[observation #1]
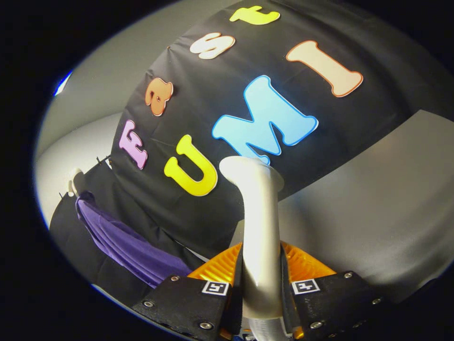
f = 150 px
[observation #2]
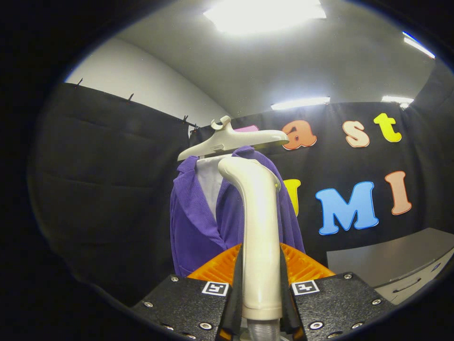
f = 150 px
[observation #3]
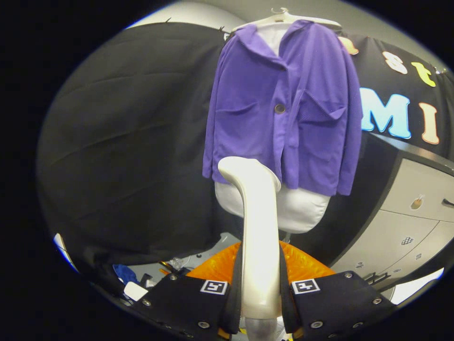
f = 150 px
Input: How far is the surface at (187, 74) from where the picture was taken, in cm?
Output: 73.0 centimetres.
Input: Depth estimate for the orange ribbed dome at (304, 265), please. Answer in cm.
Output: 7.7 centimetres.
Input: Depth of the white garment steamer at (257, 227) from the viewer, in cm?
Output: 11.1 centimetres.
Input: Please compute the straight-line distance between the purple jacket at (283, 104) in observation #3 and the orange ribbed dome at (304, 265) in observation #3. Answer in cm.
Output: 29.9 centimetres.
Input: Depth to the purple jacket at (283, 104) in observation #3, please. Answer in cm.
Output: 26.5 centimetres.
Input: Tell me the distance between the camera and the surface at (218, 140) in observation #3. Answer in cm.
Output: 37.9 centimetres.
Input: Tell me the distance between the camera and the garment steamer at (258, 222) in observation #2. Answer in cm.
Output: 11.3 centimetres.
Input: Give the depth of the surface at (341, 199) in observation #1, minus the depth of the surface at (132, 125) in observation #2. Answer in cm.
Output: -70.5 centimetres.
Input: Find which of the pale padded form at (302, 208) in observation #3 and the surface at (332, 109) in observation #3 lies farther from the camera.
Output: The pale padded form at (302, 208) in observation #3.
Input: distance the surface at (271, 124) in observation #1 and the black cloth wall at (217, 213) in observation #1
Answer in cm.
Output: 60.7 centimetres.
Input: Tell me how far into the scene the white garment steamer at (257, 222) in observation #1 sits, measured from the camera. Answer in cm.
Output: 11.7 centimetres.
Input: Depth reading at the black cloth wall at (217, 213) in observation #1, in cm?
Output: 84.3 centimetres.
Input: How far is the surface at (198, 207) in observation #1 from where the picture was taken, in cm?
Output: 88.5 centimetres.
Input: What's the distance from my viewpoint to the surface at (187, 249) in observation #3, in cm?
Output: 107.1 centimetres.
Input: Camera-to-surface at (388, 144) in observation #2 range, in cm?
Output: 54.1 centimetres.
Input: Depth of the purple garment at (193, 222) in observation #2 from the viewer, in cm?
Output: 35.0 centimetres.
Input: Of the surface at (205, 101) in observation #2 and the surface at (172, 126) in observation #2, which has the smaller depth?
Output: The surface at (172, 126) in observation #2.
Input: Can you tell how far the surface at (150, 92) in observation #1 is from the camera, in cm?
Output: 71.6 centimetres.
